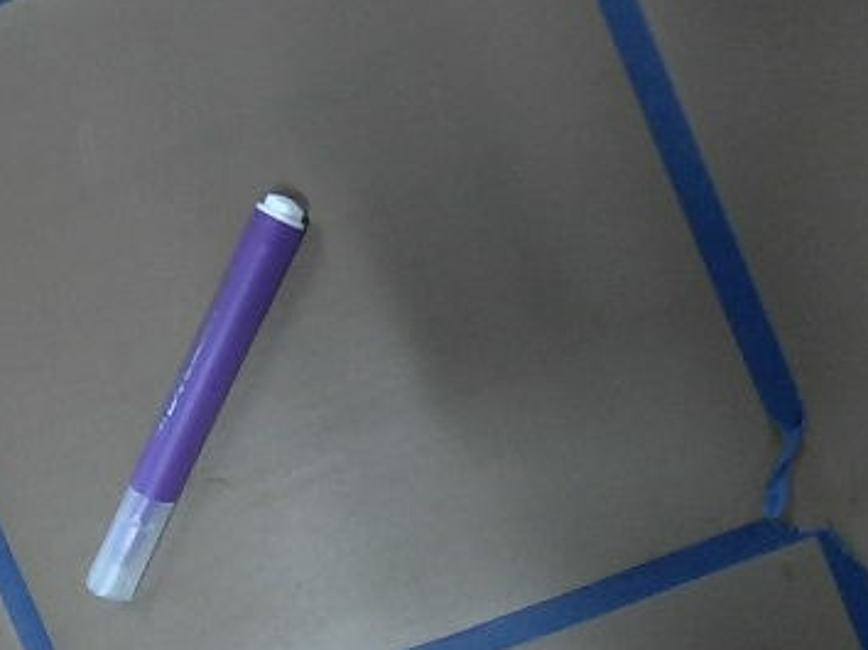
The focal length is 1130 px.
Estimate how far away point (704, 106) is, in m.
0.31
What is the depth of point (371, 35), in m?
0.33
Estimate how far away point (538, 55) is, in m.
0.32
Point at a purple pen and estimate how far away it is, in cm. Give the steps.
Position in the image: (268, 244)
Endpoints: (103, 598), (289, 200)
Size in the image = sqrt((289 - 103)^2 + (598 - 200)^2) = 439 px
Physical size ≈ 13.6 cm
Distance = focal length * physical size / size in the image = 1130 * 13.6 / 439 = 35.0 cm
